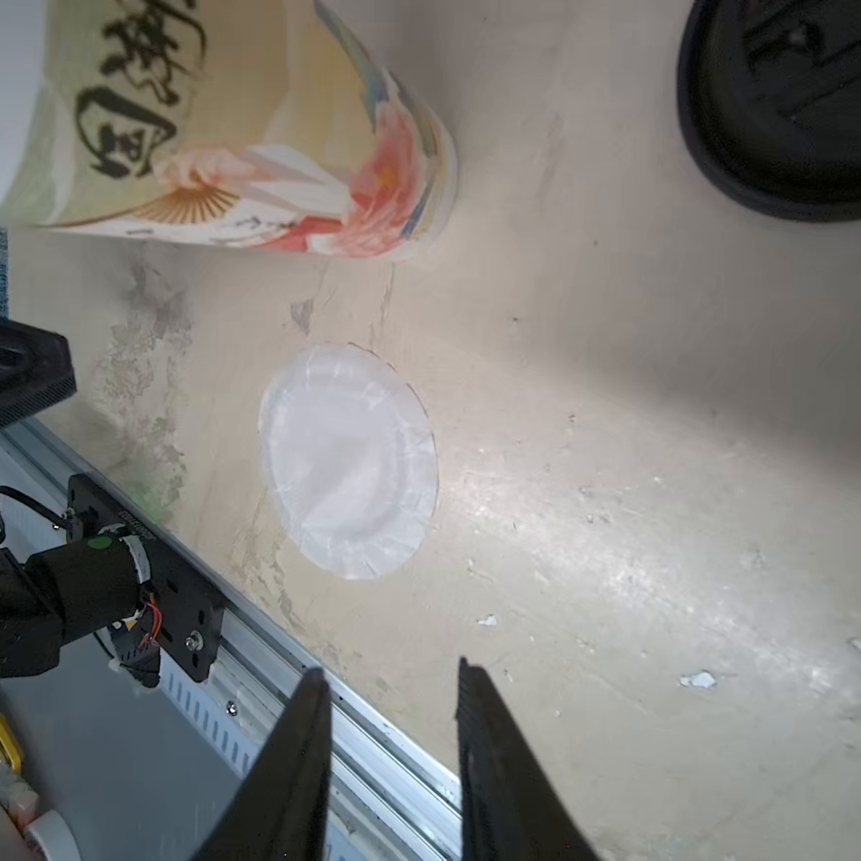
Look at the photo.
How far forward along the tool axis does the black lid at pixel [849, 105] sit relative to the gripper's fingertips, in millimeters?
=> About 80 millimeters.
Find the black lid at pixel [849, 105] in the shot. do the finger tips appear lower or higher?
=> In the shot, the finger tips appear lower than the black lid at pixel [849, 105].
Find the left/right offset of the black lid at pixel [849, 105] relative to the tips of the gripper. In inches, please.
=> Roughly 4.4 inches to the right for the black lid at pixel [849, 105].
